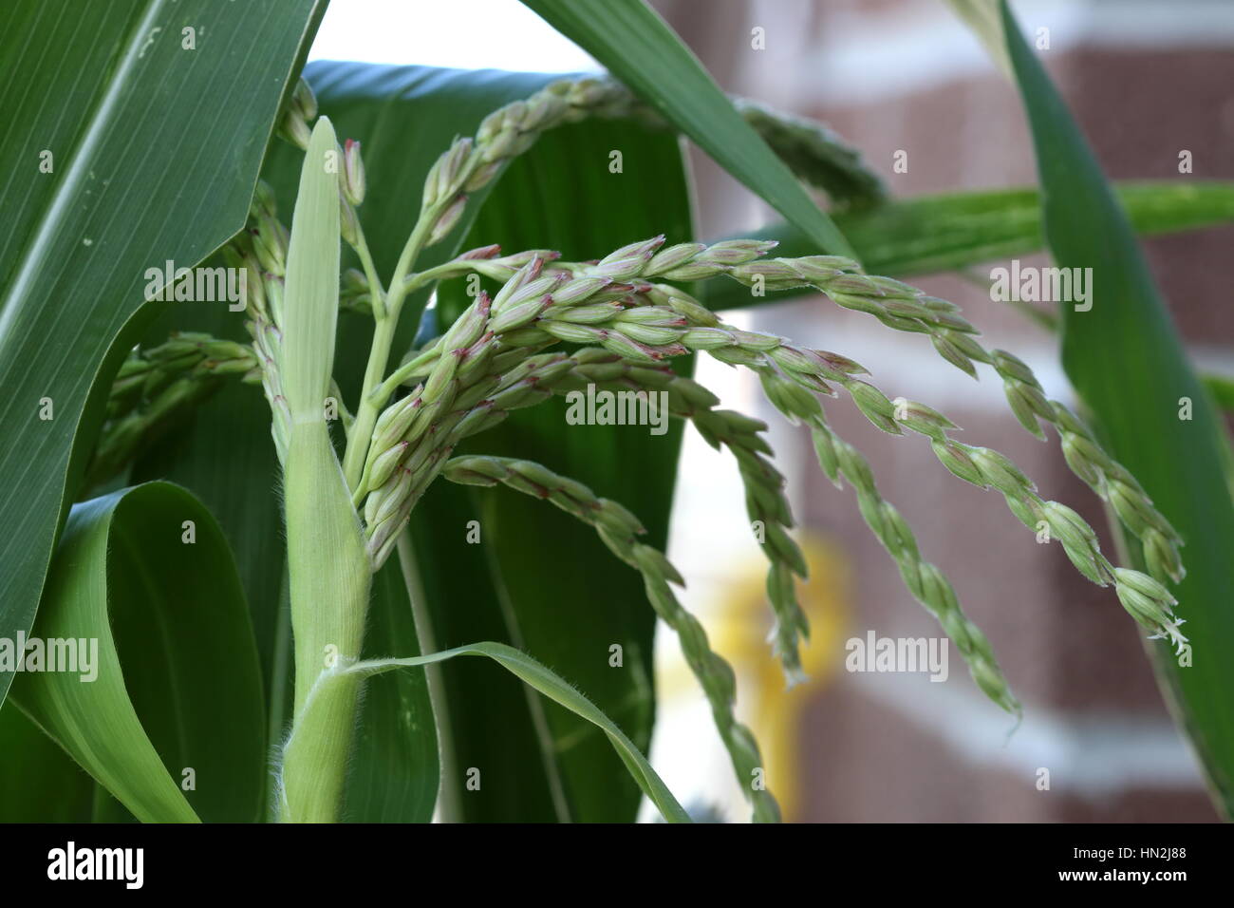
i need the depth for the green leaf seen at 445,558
About 275 millimetres.
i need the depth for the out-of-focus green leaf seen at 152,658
About 243 millimetres.
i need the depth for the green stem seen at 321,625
About 193 millimetres.
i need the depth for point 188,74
About 219 millimetres.
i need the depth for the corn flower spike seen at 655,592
About 226 millimetres.
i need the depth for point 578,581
About 279 millimetres.
